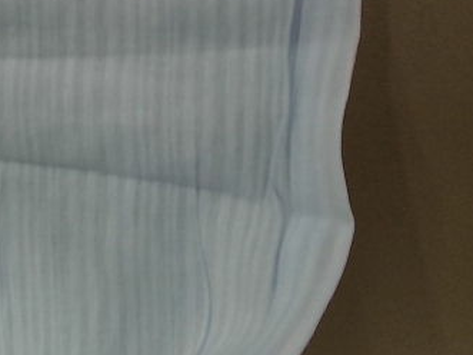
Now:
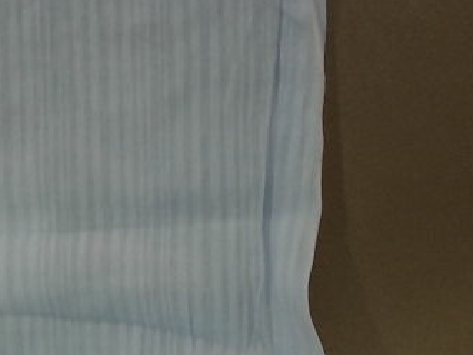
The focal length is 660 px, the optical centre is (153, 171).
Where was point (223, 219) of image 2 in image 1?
[241, 45]
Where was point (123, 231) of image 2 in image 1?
[119, 56]
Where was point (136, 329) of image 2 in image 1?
[129, 176]
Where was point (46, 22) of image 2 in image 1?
out of view
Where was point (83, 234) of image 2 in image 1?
[71, 58]
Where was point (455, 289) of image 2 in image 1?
out of view
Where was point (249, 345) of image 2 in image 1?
[264, 197]
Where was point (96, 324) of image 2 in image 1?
[81, 169]
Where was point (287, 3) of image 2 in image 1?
out of view
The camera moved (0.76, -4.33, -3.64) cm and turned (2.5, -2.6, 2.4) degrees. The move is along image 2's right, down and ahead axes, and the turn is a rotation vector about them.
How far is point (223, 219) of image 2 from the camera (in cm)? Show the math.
Match in image 1: (241, 45)
Lens distortion: small
With the camera's turn undone = (241, 45) rotated by (-2.5, 2.6, -2.4) degrees = (266, 70)
Parallax in y = 70 - 219 = -149 px
Pixels from centre = 70 - 171 = -101 px
Depth = (focal length · move down - pixels from centre · move ahead) / parallax = (660 · (-4.33) - (-101) · (-3.64)) / (-149) = (-2857.8 - 367.64) / (-149) = -3225.44 / (-149) = 21.6 cm
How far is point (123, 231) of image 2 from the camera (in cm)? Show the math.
Match in image 1: (119, 56)
Lens distortion: small
With the camera's turn undone = (119, 56) rotated by (-2.5, 2.6, -2.4) degrees = (145, 86)
Parallax in y = 86 - 231 = -145 px
Pixels from centre = 86 - 171 = -85 px
Depth = (focal length · move down - pixels from centre · move ahead) / parallax = (660 · (-4.33) - (-85) · (-3.64)) / (-145) = (-2857.8 - 309.4) / (-145) = -3167.2 / (-145) = 21.8 cm
